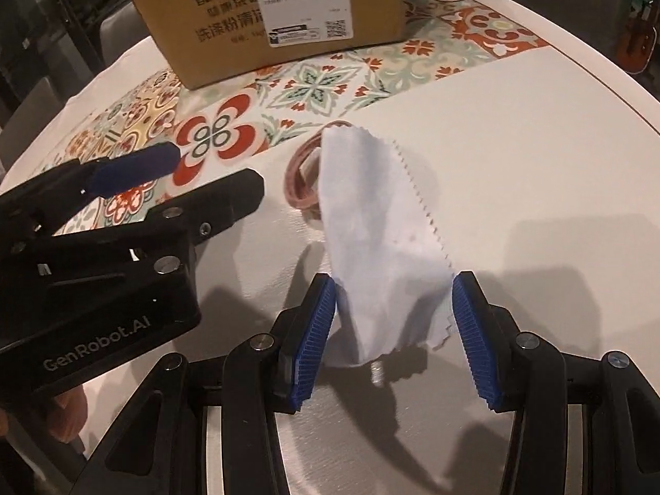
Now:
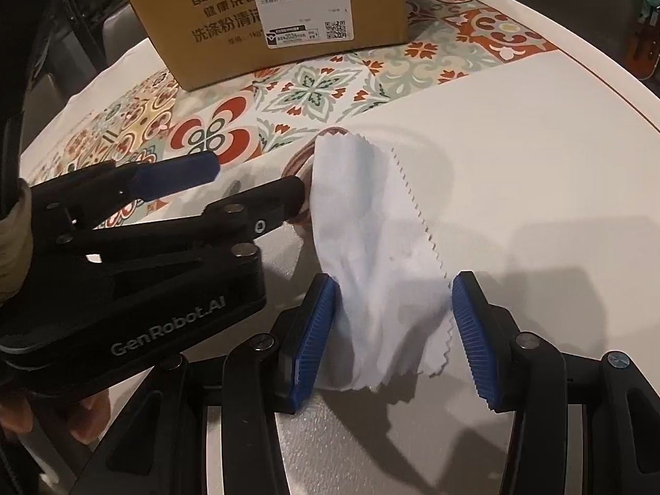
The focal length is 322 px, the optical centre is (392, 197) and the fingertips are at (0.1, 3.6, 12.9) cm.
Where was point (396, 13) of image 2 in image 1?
[394, 12]
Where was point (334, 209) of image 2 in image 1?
[341, 197]
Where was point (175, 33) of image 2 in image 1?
[179, 33]
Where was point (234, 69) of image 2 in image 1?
[237, 68]
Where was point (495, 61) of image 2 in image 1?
[489, 57]
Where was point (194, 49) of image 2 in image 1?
[197, 48]
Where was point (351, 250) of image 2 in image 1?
[357, 236]
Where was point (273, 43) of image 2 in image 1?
[275, 42]
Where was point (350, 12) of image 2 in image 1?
[350, 12]
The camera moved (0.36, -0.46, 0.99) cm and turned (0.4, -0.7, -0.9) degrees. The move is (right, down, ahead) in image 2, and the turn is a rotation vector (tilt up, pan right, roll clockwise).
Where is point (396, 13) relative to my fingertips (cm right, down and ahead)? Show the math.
In image 1: (394, 12)
Lens distortion: too large to triangulate
Depth by eye ≈ 21.4 cm
Right of the camera ≈ 0.3 cm
Down from the camera ≈ -13.8 cm
Offset = (right, down, depth) − fingertips = (0.3, -13.8, 21.4) − (0.1, 3.6, 12.9) = (0.2, -17.4, 8.5) cm
If I closed now, would that point be between the fingertips? no
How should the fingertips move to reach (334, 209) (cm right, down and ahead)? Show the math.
In image 1: (341, 197)
Lens distortion: too large to triangulate
Depth by eye ≈ 13.5 cm
Right of the camera = (x − centre x) × depth ÷ focal length = (334 − 392) × 13.5 ÷ 322 = -2.4 cm
Down from the camera = (y − centre y) × depth ÷ focal length = (209 − 197) × 13.5 ÷ 322 = 0.5 cm
Offset = (right, down, depth) − fingertips = (-2.4, 0.5, 13.5) − (0.1, 3.6, 12.9) = (-2.5, -3.1, 0.6) cm
If I closed now, would that point be between the fingertips? no
